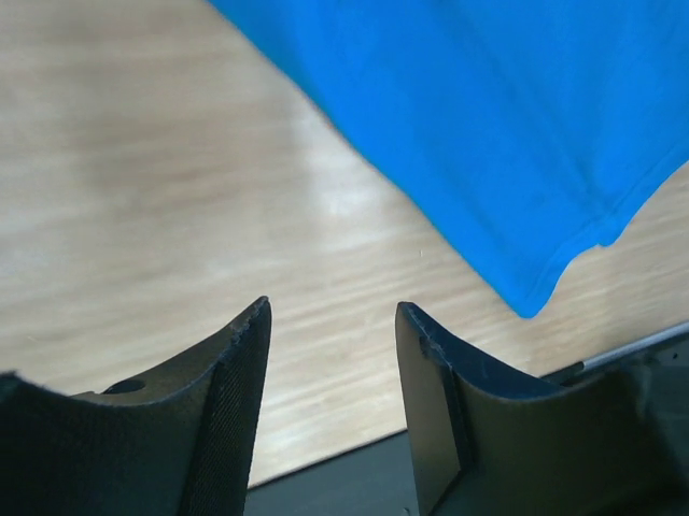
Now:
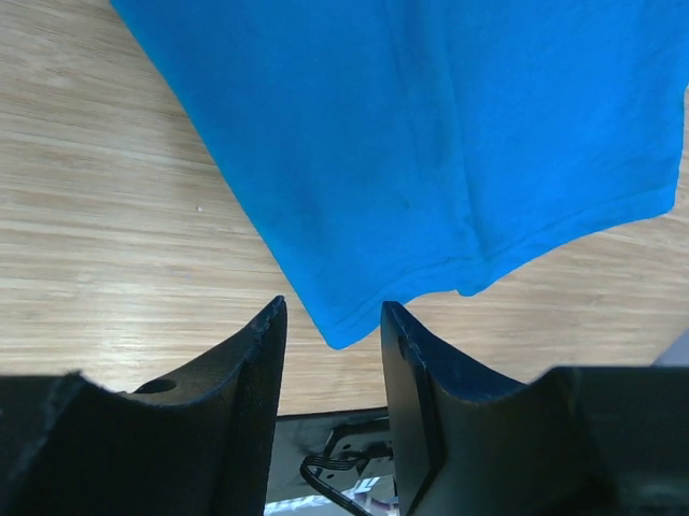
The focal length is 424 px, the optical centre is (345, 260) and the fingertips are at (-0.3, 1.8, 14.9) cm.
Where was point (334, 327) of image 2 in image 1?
[524, 302]
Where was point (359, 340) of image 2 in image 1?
[541, 308]
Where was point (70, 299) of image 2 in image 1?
[362, 339]
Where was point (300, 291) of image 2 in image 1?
[493, 284]
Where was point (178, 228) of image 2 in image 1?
[412, 270]
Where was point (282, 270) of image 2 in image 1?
[478, 273]
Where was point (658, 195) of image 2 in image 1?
out of view
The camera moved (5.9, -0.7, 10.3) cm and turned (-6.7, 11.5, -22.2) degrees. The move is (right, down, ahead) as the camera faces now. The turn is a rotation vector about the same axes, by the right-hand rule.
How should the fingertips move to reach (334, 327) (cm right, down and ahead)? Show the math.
In image 1: (524, 302)
Lens distortion: small
Without the rotation = (524, 302) rotated by (6.7, -11.5, 22.2) degrees = (413, 297)
Shift in x = 413 − 334 = 79 px
Pixels from centre = 413 − 345 = 68 px
Depth = (focal length × move right − pixels from centre × move ahead) ÷ shift = (424 × 5.9 − 68 × 10.3) ÷ 79 = (2501.6 − 700.4) ÷ 79 = 1801.2 ÷ 79 = 22.8 cm
Right of the camera = (x − centre x) × depth ÷ focal length = (334 − 345) × 22.8 ÷ 424 = -0.6 cm
Down from the camera = (y − centre y) × depth ÷ focal length = (327 − 260) × 22.8 ÷ 424 = 3.6 cm
From the fingertips = (right, down, depth) − fingertips = (-0.6, 3.6, 22.8) − (-0.3, 1.8, 14.9) = (-0.3, 1.8, 7.9) cm
If I closed now, would that point be between the fingertips? no
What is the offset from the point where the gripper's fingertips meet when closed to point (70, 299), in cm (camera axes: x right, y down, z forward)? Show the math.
In image 1: (362, 339)
Lens distortion: small
Without the rotation = (362, 339) rotated by (6.7, -11.5, 22.2) degrees = (257, 275)
Shift in x = 257 − 70 = 187 px
Pixels from centre = 257 − 345 = -88 px
Depth = (focal length × move right − pixels from centre × move ahead) ÷ shift = (424 × 5.9 − (-88) × 10.3) ÷ 187 = (2501.6 − (-906.4)) ÷ 187 = 3408 ÷ 187 = 18.2 cm
Right of the camera ≈ -12.0 cm
Down from the camera ≈ 1.7 cm
From the fingertips = (right, down, depth) − fingertips = (-12.0, 1.7, 18.2) − (-0.3, 1.8, 14.9) = (-11.7, -0.1, 3.3) cm
If I closed now, would that point be between the fingertips? no
